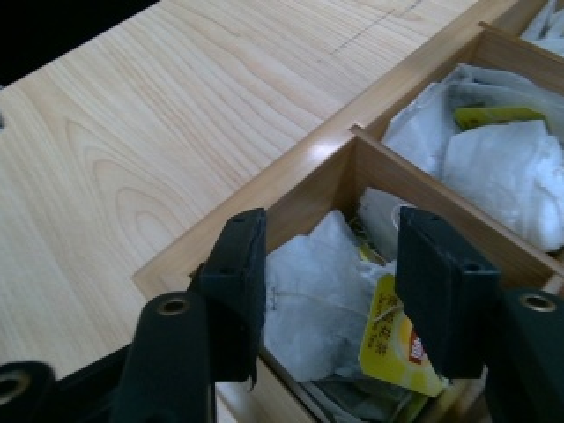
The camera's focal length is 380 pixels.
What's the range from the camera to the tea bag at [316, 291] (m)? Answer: roughly 0.116 m
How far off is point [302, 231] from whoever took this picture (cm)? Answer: roughly 13.3 cm
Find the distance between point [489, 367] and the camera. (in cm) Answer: roughly 6.4 cm
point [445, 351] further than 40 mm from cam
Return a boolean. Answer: true
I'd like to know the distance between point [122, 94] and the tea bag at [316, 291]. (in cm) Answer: roughly 21.2 cm
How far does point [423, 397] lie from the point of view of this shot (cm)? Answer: roughly 10.1 cm
